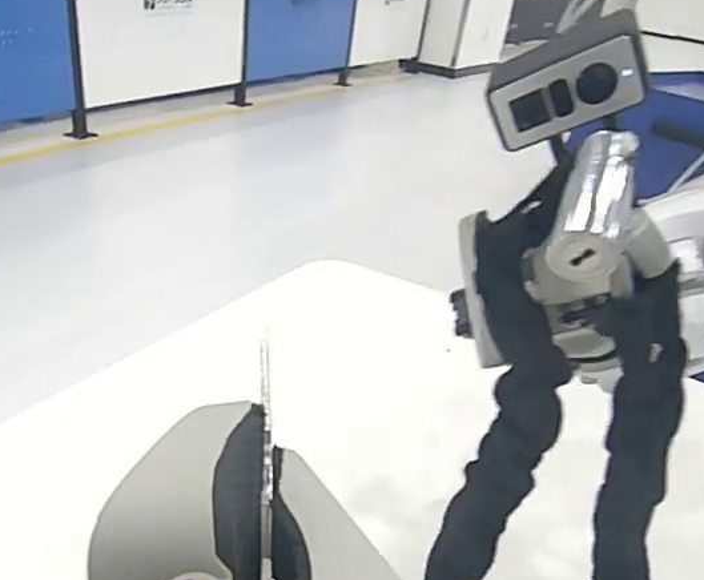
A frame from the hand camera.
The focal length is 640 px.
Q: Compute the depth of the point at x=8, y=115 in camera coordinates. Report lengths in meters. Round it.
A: Around 3.2 m.
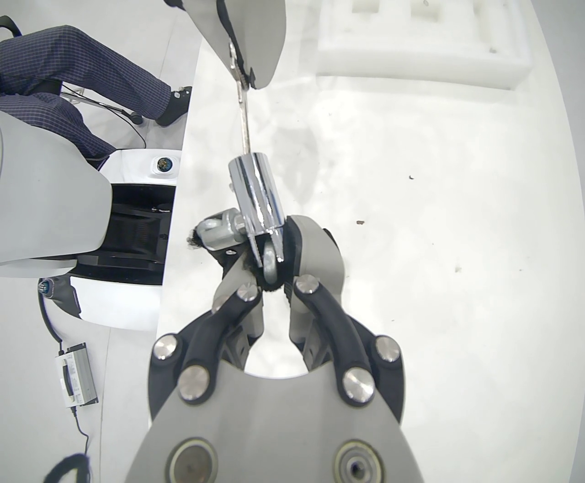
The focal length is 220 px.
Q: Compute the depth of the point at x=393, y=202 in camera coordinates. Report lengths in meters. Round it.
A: Around 0.3 m.
